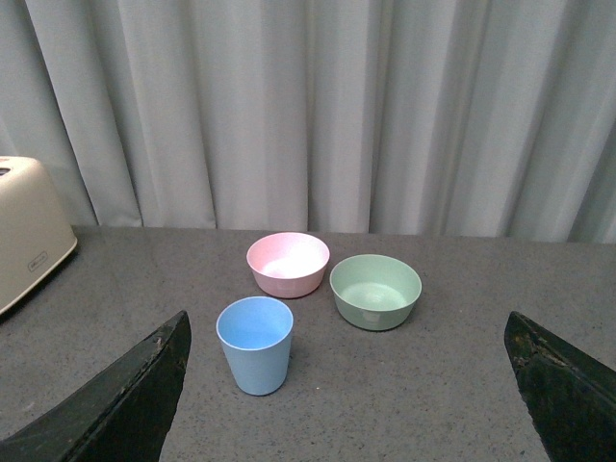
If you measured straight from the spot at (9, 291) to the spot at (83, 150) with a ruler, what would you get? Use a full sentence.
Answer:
The segment joining the spot at (9, 291) and the spot at (83, 150) has a length of 248 millimeters.
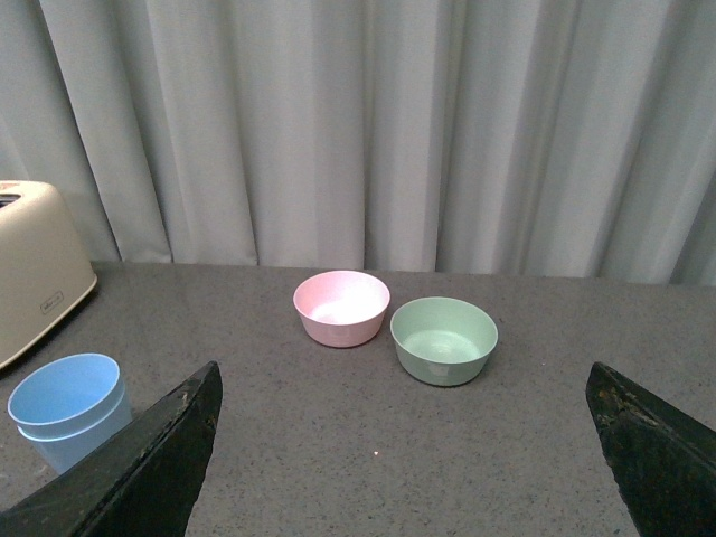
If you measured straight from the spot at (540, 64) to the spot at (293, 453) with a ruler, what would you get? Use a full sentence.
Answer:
The segment joining the spot at (540, 64) and the spot at (293, 453) has a length of 543 millimeters.
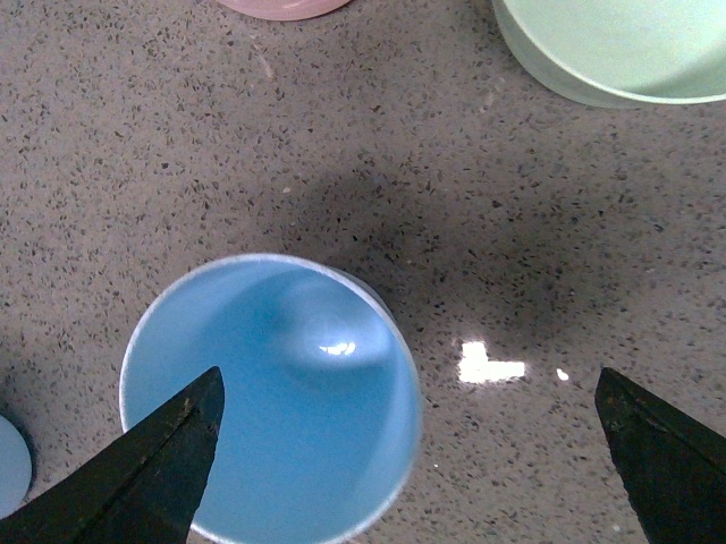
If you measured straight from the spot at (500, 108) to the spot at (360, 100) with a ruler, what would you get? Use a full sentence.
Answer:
The segment joining the spot at (500, 108) and the spot at (360, 100) has a length of 56 millimeters.
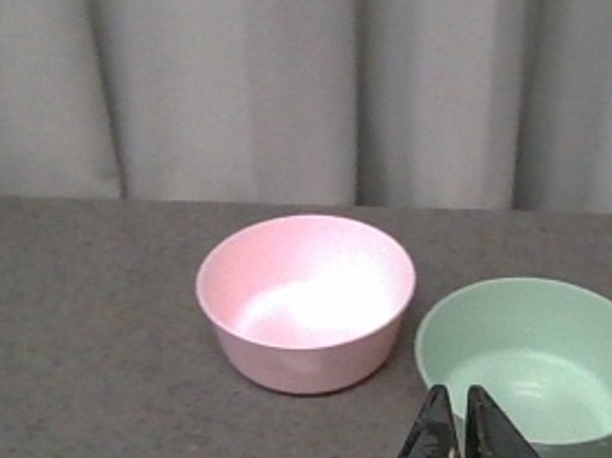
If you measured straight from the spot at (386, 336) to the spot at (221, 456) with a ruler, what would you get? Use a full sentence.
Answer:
The segment joining the spot at (386, 336) and the spot at (221, 456) has a length of 104 millimeters.
